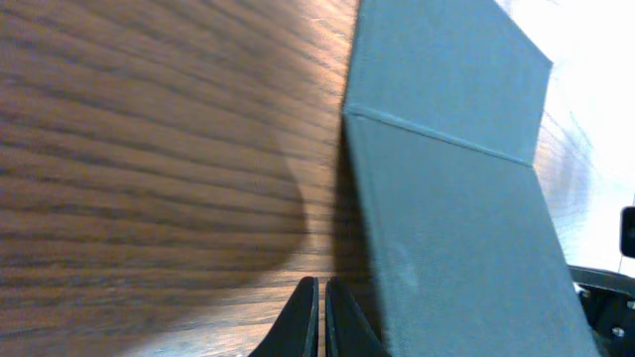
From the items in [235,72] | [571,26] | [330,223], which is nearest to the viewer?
[235,72]

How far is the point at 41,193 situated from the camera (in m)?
0.06

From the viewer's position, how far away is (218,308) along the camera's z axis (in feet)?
0.31

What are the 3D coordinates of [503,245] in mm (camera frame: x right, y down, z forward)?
(94, 34, 165)

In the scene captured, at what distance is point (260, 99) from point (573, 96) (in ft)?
1.08

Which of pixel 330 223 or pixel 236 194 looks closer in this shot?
pixel 236 194

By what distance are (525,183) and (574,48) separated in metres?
0.15

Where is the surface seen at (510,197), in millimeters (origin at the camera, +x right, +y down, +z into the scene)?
(114, 11, 192)

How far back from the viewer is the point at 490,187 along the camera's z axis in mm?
176

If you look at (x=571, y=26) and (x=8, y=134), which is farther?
(x=571, y=26)

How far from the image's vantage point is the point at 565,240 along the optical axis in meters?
0.35

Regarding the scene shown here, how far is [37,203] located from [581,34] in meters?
0.38

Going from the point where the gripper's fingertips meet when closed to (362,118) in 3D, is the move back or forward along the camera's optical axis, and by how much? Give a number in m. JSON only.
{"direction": "forward", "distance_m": 0.023}

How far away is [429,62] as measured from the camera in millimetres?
140

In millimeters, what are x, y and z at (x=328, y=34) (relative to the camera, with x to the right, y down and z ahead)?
(3, -48, 105)

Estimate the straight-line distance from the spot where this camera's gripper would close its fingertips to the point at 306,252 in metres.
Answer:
0.02

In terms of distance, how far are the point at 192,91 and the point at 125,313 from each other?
57 mm

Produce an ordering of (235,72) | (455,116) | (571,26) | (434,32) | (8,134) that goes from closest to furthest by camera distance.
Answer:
(8,134)
(235,72)
(434,32)
(455,116)
(571,26)

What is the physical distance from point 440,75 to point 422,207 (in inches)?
2.50

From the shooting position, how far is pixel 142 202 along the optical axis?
7.7 centimetres

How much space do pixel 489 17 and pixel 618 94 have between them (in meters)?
0.41

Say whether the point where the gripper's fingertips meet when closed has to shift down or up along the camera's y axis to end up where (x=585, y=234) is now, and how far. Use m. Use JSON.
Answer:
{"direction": "down", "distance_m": 0.041}

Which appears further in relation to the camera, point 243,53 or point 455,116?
point 455,116

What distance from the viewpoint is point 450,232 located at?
0.13 meters

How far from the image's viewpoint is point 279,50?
95 mm

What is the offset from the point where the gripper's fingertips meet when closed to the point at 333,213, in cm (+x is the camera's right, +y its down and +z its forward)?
(0.6, -2.1, 2.4)

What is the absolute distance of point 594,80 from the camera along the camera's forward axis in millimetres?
340
